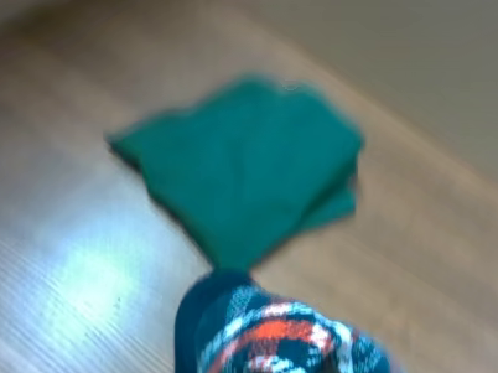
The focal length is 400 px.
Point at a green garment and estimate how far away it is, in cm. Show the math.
Pixel: (244, 159)
Edge pixels: (168, 209), (341, 115)
Size in the image = √((341 - 168)² + (209 - 115)²) = 197 px
Physical size ≈ 23.7 cm
Depth = focal length × physical size / size in the image = 400 × 23.7 / 197 = 48.1 cm
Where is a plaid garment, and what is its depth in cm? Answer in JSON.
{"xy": [296, 338], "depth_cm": 9.1}
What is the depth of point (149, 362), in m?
0.406
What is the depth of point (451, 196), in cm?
62.7
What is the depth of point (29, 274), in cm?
40.9
